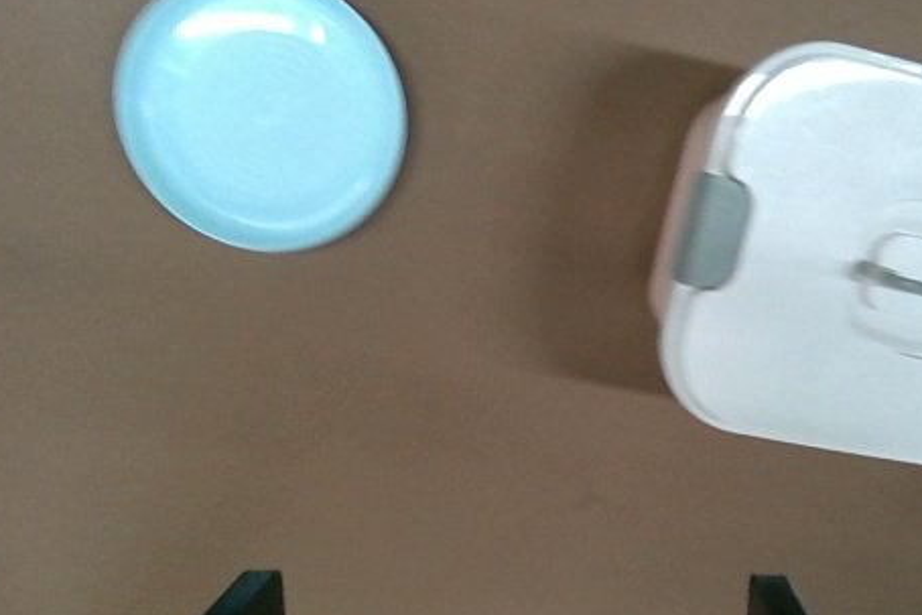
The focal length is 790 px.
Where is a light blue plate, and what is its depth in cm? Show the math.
Pixel: (258, 98)
Edges: (163, 204), (354, 13)
Span in pixels = sqrt((354 - 163)^2 + (204 - 13)^2) = 270 px
True span ≈ 18.5 cm
Depth = focal length * true span / span in pixels = 790 * 18.5 / 270 = 54.1 cm
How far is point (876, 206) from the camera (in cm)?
46.3
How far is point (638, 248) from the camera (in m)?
0.611
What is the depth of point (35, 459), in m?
0.584
